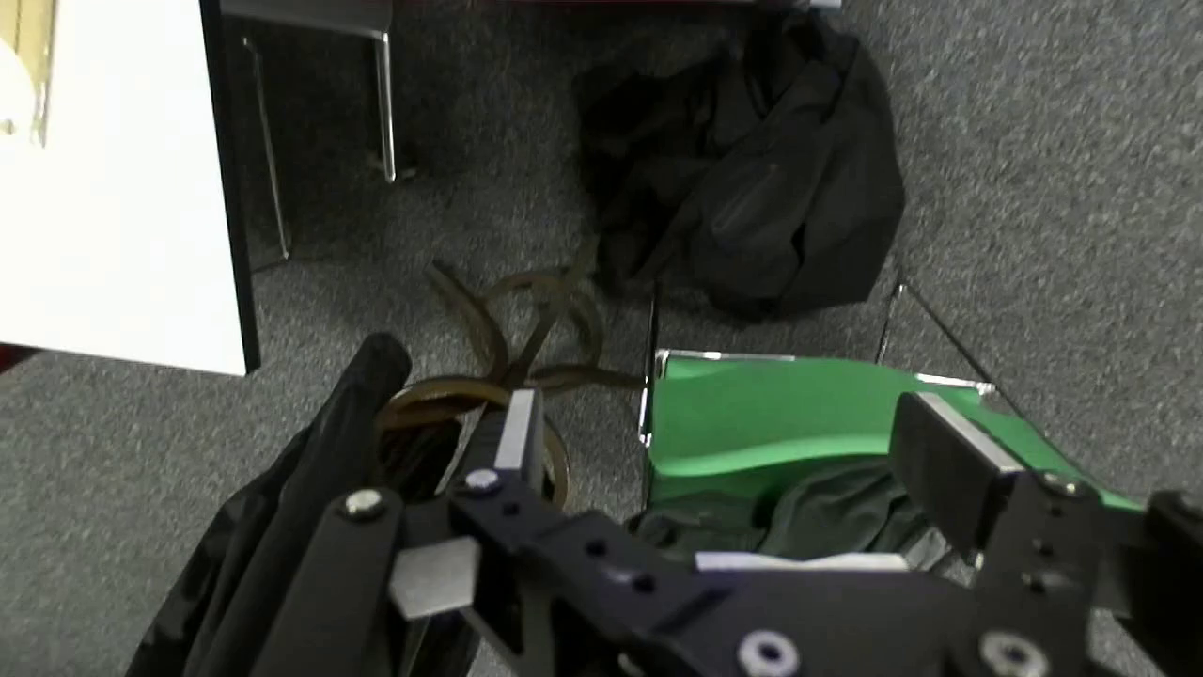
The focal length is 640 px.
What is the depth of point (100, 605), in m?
1.856
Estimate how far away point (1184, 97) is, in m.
1.105
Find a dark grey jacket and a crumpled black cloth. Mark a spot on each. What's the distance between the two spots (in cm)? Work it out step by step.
Dark grey jacket: at (836, 503), depth ≈ 100.4 cm
Crumpled black cloth: at (752, 178), depth ≈ 105.6 cm
Gap in the image plane ≈ 53.4 cm
Depth gap = 105.6 − 100.4 = 5.2 cm
Total distance = √(gap in the image plane² + depth gap²) = √(53.4² + 5.2²) = 53.7 cm
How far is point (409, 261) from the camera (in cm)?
135.7
